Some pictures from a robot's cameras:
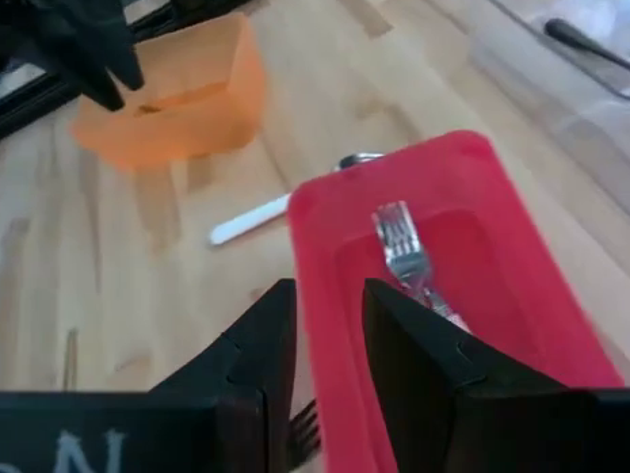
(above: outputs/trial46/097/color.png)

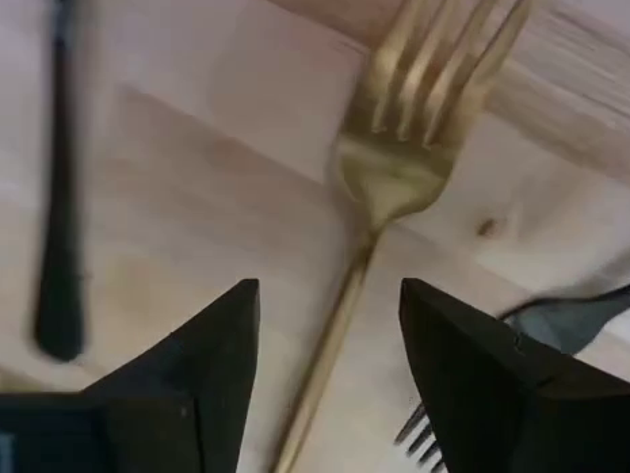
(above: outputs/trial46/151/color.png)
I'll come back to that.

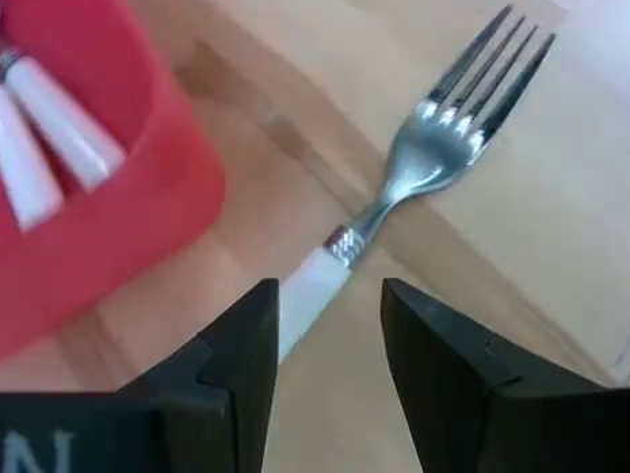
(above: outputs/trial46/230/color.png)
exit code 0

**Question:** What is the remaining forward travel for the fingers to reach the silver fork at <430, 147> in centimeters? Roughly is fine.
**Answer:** 4

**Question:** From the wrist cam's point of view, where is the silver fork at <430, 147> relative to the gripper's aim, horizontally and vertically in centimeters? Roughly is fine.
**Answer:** 3 right; 3 up

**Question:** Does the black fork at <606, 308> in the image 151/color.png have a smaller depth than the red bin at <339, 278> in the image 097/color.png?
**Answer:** yep

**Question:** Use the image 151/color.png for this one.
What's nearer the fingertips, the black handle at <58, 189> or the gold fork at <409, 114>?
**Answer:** gold fork

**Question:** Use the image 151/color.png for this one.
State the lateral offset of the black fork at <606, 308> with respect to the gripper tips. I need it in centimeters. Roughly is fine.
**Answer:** 7 right

